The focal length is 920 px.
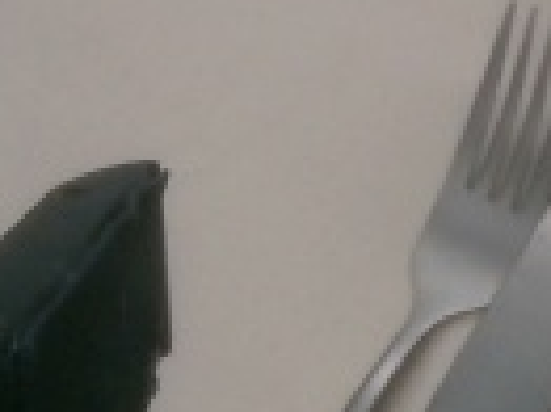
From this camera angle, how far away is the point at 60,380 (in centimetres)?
7.5

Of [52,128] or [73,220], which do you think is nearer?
[73,220]

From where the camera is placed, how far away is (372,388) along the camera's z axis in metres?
0.186

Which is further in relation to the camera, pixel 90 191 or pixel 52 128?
pixel 52 128

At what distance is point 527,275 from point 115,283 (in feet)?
0.368

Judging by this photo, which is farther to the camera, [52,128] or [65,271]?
[52,128]

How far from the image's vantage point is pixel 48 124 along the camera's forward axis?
25.8 centimetres

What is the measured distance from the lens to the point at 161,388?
211 millimetres

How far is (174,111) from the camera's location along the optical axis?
9.45 inches

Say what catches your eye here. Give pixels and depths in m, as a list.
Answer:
- serrated knife (548, 325): 0.171 m
- fork (452, 262): 0.189 m

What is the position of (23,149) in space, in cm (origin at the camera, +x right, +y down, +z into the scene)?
(-6.8, -1.6, 25.9)

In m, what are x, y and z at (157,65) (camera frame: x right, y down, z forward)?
(-0.031, -0.038, 0.249)

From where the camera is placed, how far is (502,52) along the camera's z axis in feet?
0.667

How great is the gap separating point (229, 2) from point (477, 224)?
3.87 inches

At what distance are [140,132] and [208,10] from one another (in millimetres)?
38

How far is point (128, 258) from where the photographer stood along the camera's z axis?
89mm

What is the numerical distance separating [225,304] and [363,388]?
42mm

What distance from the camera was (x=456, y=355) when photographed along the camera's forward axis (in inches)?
7.06
